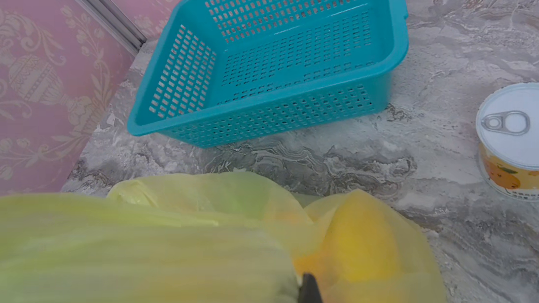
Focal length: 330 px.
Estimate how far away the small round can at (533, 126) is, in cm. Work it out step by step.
Actual size: about 9.1 cm
Edges: (533, 83), (533, 200)
Size in pixels = 200 - 83 = 117 px
Depth = focal length * actual size / size in pixels = 330 * 9.1 / 117 = 25.7 cm
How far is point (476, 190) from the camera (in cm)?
31.1
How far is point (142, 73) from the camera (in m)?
0.70
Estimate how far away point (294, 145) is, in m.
0.43
